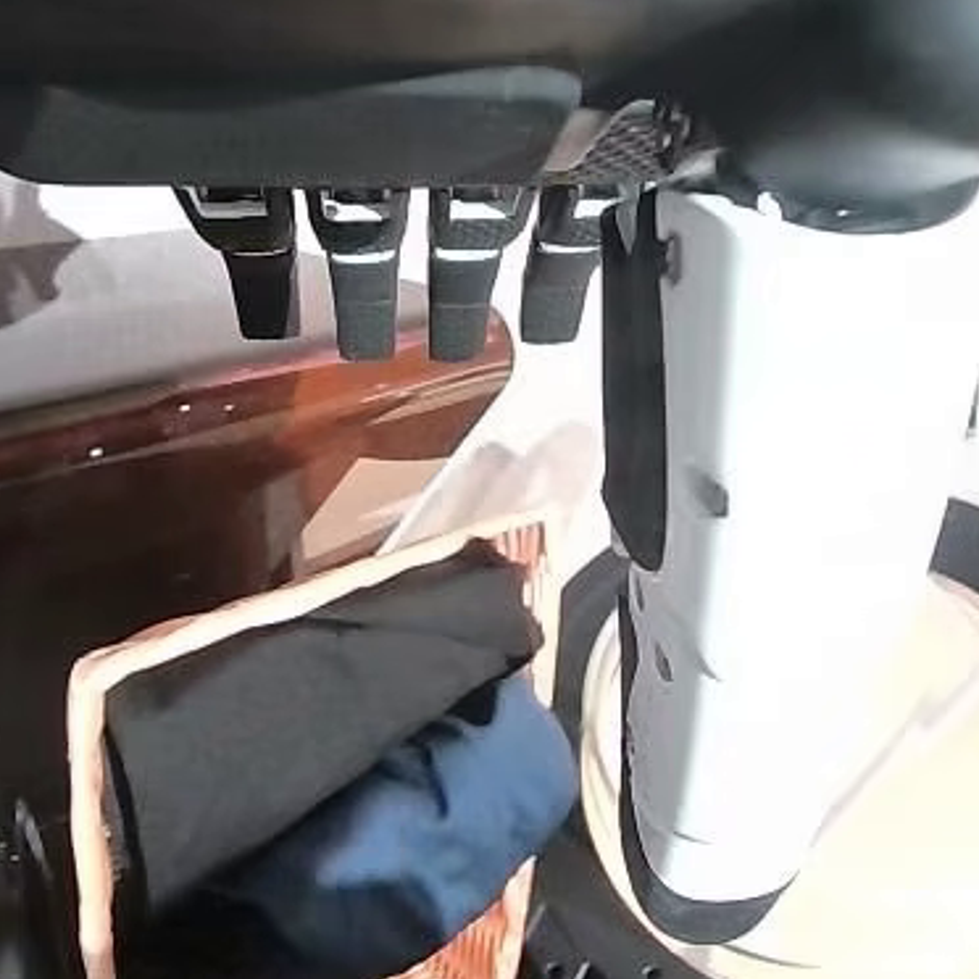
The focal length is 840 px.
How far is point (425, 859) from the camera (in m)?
0.357
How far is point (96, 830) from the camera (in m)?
0.297
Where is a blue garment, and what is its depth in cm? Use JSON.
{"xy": [396, 861], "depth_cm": 35.2}
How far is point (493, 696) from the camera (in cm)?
41.1
